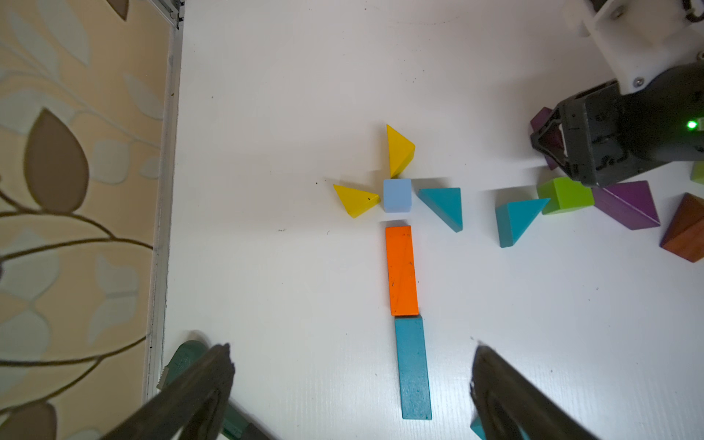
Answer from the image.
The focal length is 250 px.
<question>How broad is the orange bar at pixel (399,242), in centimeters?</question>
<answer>2.8 cm</answer>
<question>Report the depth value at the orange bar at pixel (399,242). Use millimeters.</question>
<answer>271 mm</answer>
